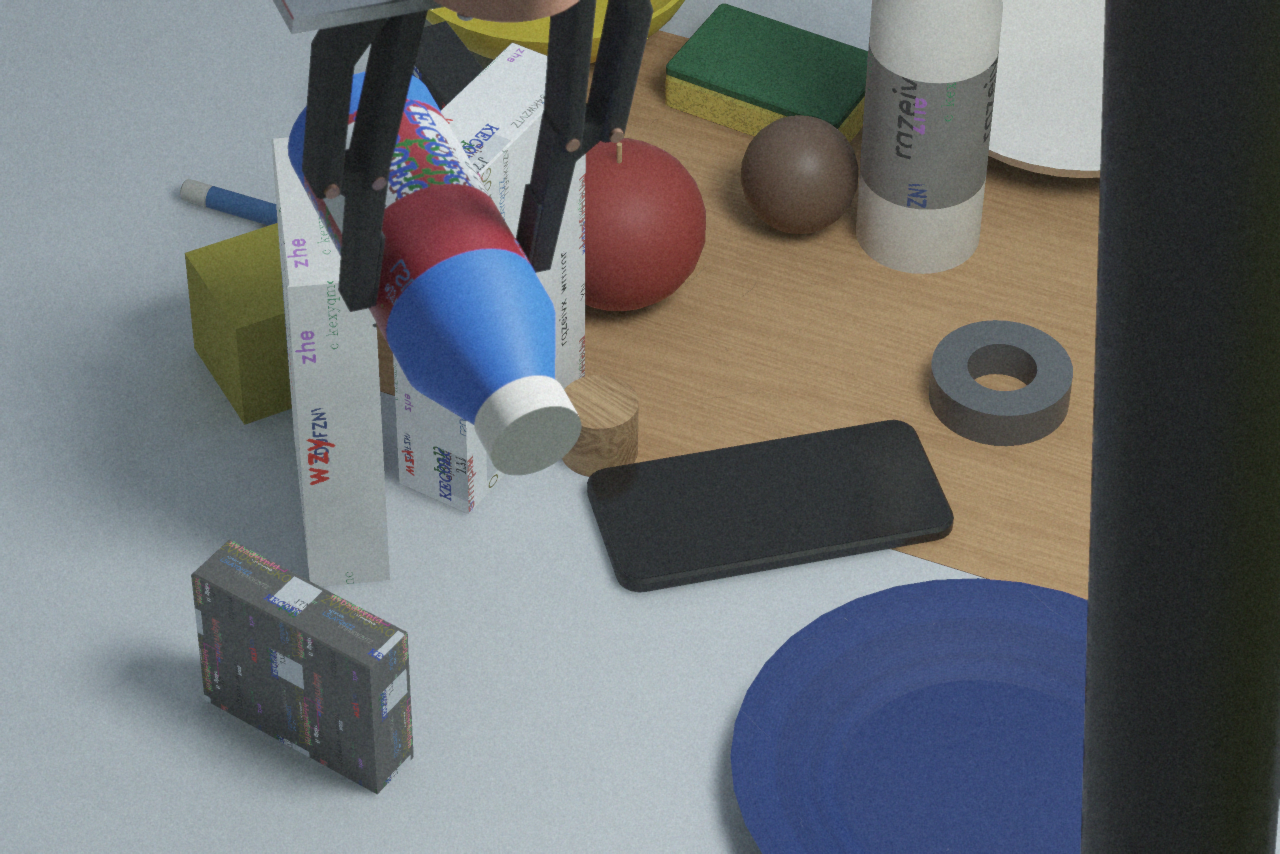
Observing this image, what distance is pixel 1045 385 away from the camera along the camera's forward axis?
1601 millimetres

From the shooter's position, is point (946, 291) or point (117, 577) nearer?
point (117, 577)

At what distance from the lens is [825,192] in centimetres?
166.9

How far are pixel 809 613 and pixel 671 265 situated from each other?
0.194 metres

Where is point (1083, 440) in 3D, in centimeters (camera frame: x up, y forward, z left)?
(-0.6, 160.3, -20.2)

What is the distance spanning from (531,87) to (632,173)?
14.1 cm

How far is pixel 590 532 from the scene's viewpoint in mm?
1557

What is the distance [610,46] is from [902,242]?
62.2cm

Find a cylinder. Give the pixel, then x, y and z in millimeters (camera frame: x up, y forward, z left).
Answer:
[603,424], at (1, 1562, 16)

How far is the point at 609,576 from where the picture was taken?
1537 millimetres

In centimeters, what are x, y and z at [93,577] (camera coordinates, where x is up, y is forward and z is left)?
(-6.6, 153.3, 23.8)

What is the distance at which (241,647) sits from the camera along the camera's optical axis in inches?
56.66

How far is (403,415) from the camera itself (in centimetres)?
154.5

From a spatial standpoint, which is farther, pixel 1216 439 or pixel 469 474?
pixel 469 474

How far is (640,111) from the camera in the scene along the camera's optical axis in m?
1.773

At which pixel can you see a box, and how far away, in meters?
[304,665], 1.419 meters

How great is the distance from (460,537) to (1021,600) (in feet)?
0.815

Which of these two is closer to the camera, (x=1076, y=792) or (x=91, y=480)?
(x=1076, y=792)

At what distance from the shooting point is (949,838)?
4.681 feet
